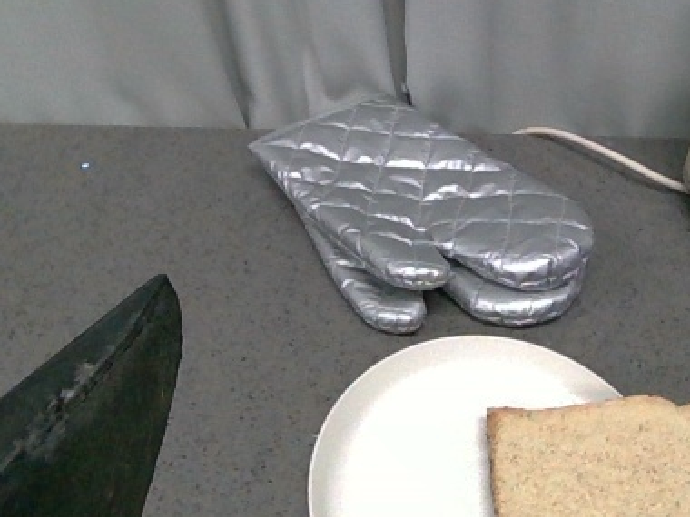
Measured from the camera, the light brown wholewheat bread slice is 358 mm away.
To reach the light brown wholewheat bread slice, the hand has to go right.
Relative to where the jaws point in the wrist view, the light brown wholewheat bread slice is 254 mm down.
